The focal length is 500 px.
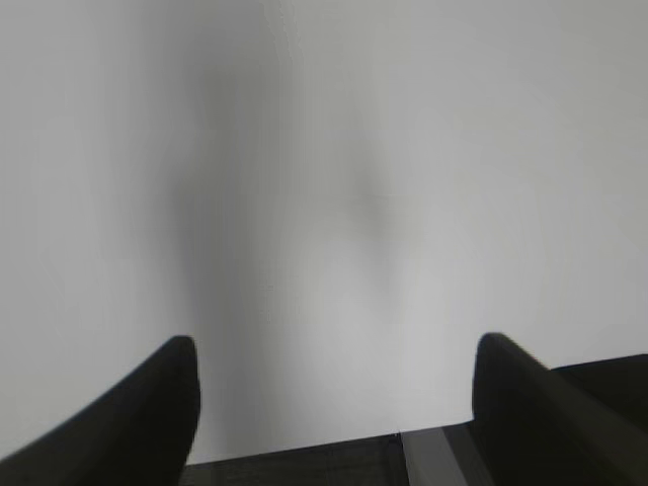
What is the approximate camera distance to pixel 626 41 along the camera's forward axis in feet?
0.847

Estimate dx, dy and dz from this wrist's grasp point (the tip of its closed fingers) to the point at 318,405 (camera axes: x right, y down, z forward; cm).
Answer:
(-0.5, 6.7, 15.5)

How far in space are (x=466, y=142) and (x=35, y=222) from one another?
0.235 m

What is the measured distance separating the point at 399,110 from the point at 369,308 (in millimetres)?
107

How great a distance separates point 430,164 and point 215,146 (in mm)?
116

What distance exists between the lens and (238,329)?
27.3cm

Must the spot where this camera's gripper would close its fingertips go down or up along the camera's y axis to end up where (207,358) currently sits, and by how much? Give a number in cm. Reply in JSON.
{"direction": "down", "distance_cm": 4.1}

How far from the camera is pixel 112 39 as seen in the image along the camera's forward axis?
10.44 inches

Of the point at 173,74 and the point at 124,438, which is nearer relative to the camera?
the point at 124,438

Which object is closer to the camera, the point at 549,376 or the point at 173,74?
the point at 549,376

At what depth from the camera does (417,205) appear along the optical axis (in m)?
0.267

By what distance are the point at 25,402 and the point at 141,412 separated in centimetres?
24.4

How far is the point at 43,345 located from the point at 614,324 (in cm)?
31.0

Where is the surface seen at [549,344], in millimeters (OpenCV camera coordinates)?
(121, 64, 270)

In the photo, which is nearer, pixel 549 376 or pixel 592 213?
pixel 549 376

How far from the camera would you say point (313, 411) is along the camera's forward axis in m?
0.276

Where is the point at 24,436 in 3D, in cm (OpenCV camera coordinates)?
(-16.8, 11.8, 28.2)

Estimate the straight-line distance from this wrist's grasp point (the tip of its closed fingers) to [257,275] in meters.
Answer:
0.156

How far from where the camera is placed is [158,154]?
0.268 metres

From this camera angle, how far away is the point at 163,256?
0.272m

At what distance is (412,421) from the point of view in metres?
0.275

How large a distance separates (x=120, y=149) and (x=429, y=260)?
17.6cm

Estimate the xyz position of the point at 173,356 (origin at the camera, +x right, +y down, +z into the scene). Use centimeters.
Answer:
(-3.2, 2.7, 10.5)

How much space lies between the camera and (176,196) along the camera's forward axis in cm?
27.0

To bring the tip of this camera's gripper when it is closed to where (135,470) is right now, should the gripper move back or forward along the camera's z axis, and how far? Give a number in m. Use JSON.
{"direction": "back", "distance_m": 0.035}
